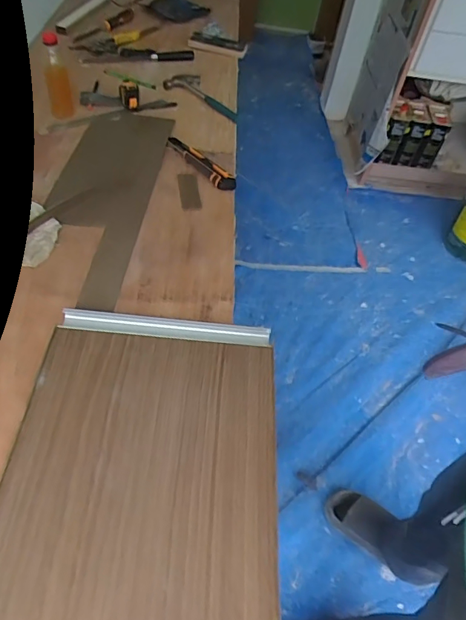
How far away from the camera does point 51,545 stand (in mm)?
488

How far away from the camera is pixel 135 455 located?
1.841ft

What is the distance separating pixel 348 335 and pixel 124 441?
1.09m

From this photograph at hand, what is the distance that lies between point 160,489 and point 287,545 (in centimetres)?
72.3

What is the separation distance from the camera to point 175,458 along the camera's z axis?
56.8 cm

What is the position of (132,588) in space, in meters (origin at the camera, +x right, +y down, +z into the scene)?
(-0.105, 0.291, 0.476)

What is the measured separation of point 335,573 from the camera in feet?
3.52

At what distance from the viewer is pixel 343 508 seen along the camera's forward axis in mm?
1133

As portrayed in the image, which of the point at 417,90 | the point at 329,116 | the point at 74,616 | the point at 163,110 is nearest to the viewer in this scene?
the point at 74,616

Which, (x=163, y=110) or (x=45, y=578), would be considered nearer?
(x=45, y=578)

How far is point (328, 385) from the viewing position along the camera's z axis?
138.9 cm

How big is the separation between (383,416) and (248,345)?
80.8cm

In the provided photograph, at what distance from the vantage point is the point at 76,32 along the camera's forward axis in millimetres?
1378

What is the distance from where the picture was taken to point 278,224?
1851 mm

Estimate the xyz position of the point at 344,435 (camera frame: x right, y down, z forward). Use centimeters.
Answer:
(32.2, 36.2, 131.4)

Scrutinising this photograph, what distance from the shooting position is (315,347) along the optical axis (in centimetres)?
146.9

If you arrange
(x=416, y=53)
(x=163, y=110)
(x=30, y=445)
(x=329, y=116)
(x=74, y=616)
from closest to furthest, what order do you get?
1. (x=74, y=616)
2. (x=30, y=445)
3. (x=163, y=110)
4. (x=416, y=53)
5. (x=329, y=116)

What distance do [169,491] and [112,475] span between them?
7.1 centimetres

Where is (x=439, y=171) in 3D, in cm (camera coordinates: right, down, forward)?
(90.8, -61.0, 201.0)

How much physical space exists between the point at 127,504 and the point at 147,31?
1.47m

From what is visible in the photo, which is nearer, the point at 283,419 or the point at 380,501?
the point at 380,501

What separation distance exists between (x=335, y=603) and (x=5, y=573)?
837 millimetres

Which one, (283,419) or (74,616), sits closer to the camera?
(74,616)
